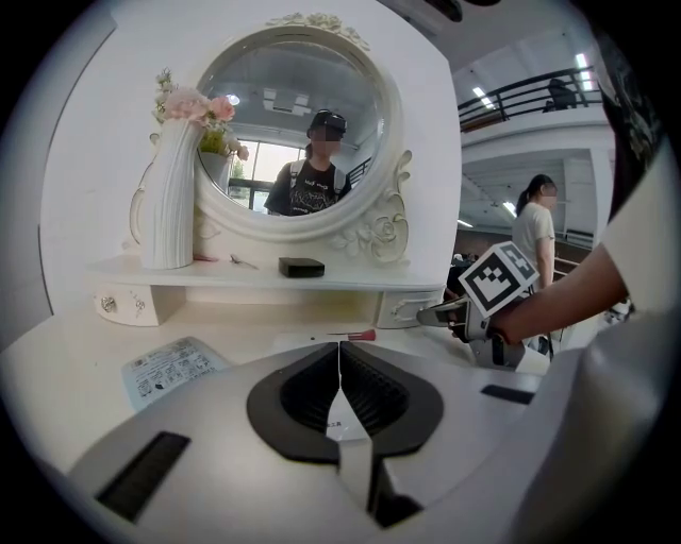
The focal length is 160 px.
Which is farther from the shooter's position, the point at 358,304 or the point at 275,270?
the point at 358,304

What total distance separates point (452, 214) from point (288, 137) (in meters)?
0.585

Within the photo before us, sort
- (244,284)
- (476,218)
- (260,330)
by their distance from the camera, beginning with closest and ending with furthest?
(244,284) < (260,330) < (476,218)

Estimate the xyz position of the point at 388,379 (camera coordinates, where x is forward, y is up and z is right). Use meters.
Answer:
(0.064, -0.051, 0.023)

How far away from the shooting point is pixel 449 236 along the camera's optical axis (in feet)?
1.725

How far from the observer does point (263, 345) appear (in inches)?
7.90

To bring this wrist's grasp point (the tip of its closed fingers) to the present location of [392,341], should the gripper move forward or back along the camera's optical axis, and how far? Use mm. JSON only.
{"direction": "forward", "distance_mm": 147}

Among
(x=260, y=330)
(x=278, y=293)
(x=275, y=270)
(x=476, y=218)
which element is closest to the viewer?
(x=260, y=330)

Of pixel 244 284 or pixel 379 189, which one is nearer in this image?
pixel 244 284

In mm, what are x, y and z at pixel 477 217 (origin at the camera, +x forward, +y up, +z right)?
(3630, 1469, 3904)

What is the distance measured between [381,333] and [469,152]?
124.48 inches

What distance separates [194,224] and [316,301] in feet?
0.968

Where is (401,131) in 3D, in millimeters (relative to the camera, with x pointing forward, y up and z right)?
(321, 353, 158)

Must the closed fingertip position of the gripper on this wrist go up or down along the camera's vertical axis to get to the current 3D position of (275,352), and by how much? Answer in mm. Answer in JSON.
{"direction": "down", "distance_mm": 60}

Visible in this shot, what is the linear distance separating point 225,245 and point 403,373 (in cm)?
34.2

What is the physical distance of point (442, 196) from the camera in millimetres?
466

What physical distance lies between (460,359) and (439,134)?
26.69 inches

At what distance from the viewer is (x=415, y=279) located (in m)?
0.339

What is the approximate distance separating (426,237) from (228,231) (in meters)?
0.523

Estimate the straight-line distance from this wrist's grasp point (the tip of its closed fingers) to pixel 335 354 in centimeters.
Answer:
1.7

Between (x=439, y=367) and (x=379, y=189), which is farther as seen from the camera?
(x=379, y=189)

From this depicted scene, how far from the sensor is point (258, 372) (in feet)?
0.219

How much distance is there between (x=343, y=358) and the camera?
0.096 metres

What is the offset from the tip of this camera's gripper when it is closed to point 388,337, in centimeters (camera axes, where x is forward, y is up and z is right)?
(15.9, -7.0, 8.0)

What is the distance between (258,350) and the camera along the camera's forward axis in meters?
0.191

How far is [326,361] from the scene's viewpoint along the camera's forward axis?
89 mm

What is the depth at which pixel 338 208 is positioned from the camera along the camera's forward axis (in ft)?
1.051
